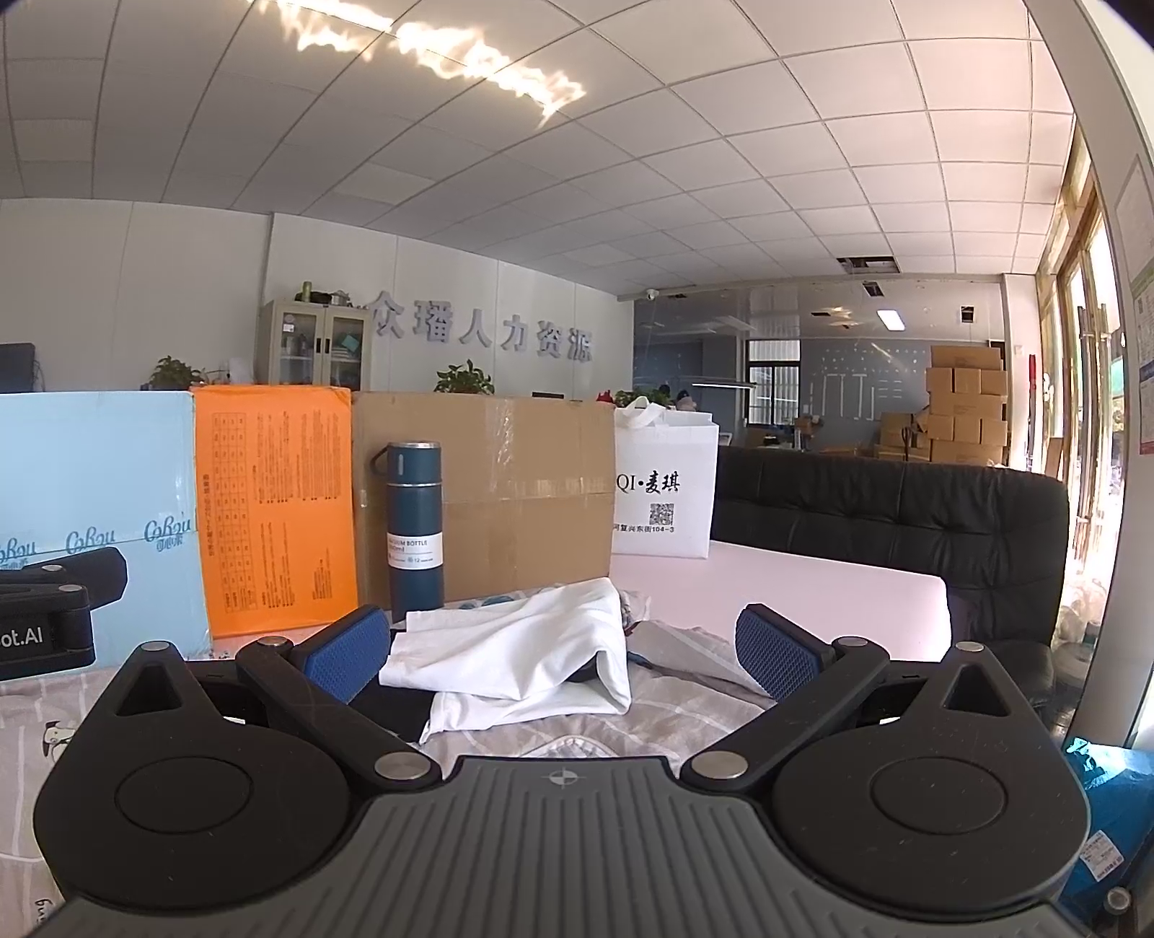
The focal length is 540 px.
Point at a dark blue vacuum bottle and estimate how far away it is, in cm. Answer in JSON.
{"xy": [410, 464], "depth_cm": 58.7}
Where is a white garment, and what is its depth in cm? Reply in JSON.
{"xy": [498, 666], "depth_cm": 43.9}
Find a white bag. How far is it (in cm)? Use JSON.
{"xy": [667, 451], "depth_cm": 93.6}
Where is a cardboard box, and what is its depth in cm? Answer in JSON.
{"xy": [943, 356], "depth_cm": 322.5}
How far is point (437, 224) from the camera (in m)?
4.09
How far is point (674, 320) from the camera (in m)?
6.38
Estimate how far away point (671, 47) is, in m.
1.75
